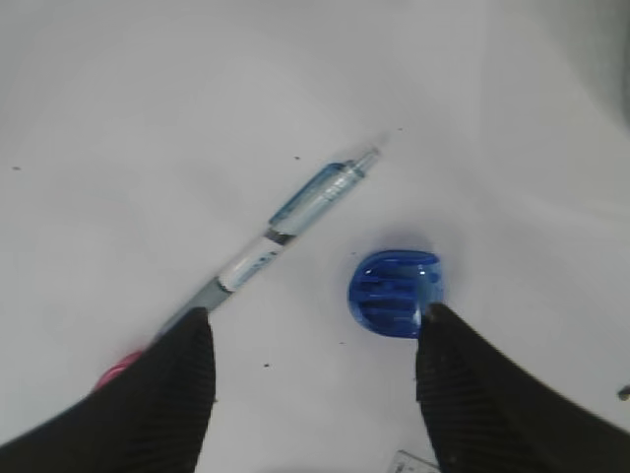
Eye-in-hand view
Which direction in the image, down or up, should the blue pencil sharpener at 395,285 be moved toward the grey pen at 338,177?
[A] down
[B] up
B

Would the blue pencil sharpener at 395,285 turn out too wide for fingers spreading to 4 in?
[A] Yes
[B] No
B

